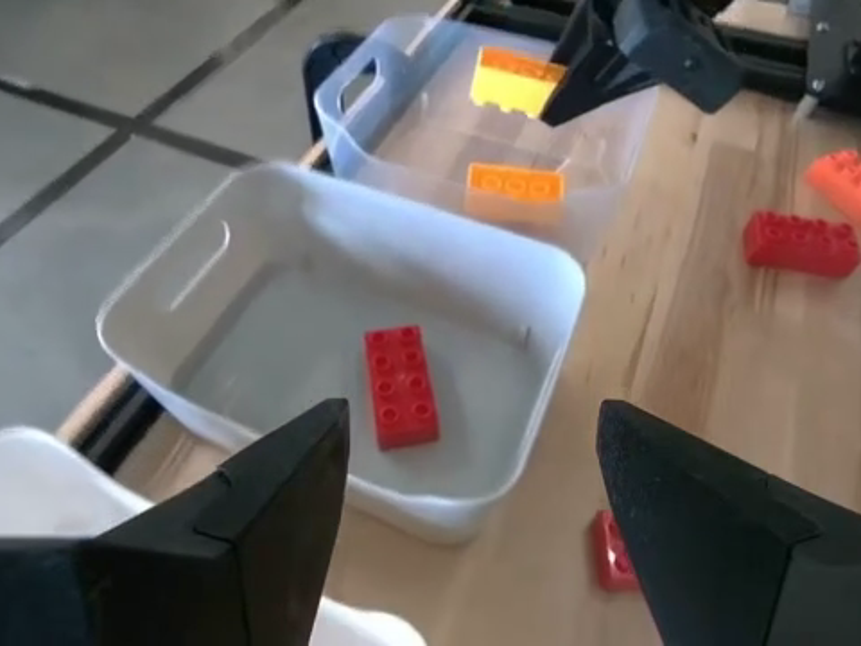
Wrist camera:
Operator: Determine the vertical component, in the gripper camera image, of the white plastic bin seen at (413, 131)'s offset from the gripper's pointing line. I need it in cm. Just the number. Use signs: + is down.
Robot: -4.5
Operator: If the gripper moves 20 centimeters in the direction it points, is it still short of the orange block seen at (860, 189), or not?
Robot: Yes
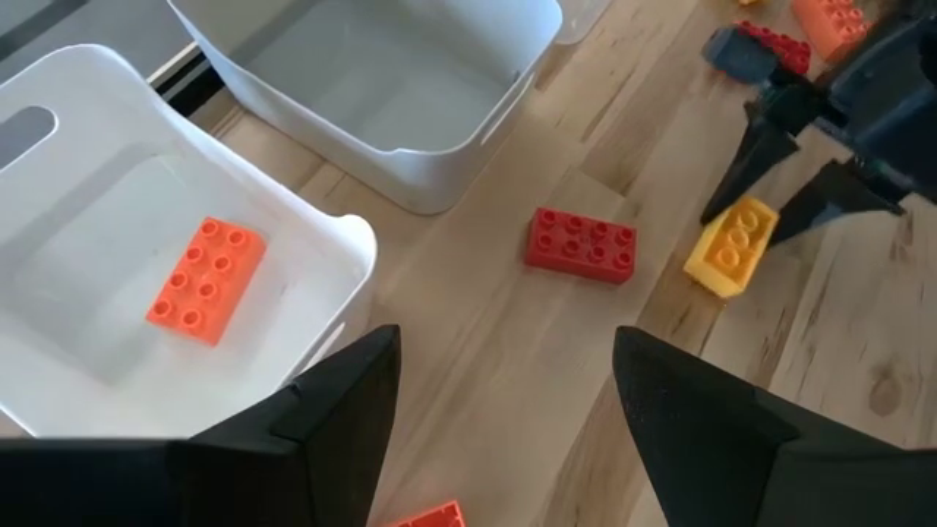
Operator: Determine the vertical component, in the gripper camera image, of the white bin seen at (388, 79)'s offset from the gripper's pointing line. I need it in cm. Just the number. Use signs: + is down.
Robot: -6.6
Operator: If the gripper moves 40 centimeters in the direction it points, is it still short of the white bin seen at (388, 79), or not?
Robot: No
